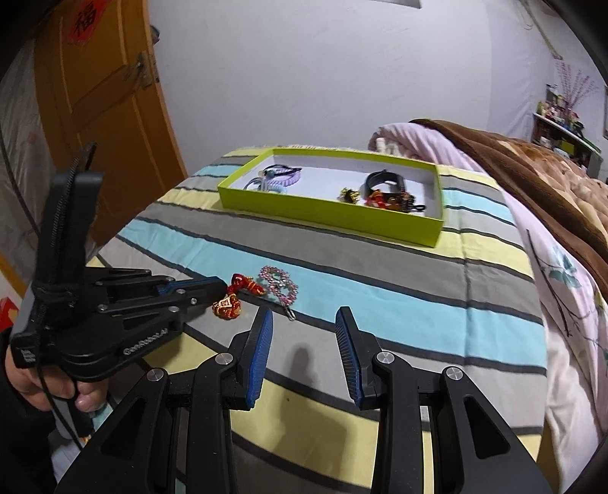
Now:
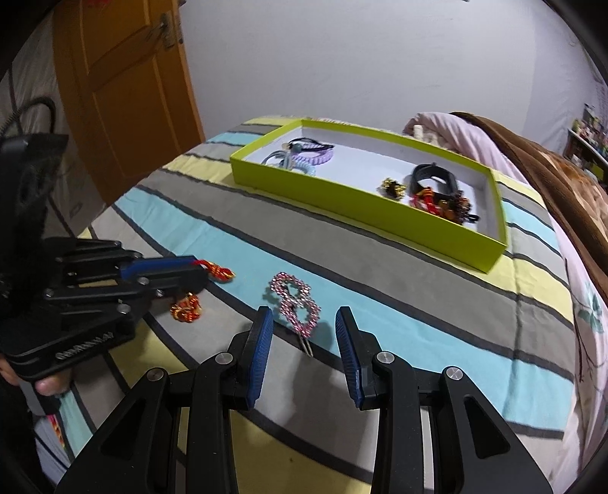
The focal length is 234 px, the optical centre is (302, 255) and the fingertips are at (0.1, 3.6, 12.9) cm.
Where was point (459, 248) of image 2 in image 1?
[407, 231]
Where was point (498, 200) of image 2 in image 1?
[440, 189]
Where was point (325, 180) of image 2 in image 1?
[295, 196]
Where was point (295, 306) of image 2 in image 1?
[279, 286]
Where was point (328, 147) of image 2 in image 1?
[297, 170]
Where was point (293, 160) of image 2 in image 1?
[268, 184]
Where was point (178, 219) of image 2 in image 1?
[179, 239]
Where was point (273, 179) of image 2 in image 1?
[254, 200]
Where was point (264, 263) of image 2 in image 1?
[253, 262]
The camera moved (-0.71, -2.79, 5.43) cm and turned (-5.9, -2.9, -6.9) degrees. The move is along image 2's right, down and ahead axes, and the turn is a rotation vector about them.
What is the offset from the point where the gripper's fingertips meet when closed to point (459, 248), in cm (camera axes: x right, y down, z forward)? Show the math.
Same point in image 1: (407, 231)
Lens distortion: too large to triangulate
Depth by eye: about 15.2 cm
Right of the camera: about 12.2 cm
Down from the camera: about -0.5 cm
From the fingertips = (right, down, depth) - fingertips = (12.2, -0.5, 15.2) - (0.1, 3.6, 12.9) = (12.1, -4.1, 2.3) cm
Between the fingers? no
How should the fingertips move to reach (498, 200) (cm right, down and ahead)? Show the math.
Same point in image 1: (440, 189)
Lens distortion: too large to triangulate
Depth by eye: about 16.6 cm
Right of the camera: about 19.4 cm
Down from the camera: about -5.4 cm
From the fingertips = (right, down, depth) - fingertips = (19.4, -5.4, 16.6) - (0.1, 3.6, 12.9) = (19.3, -9.0, 3.7) cm
Between the fingers? no
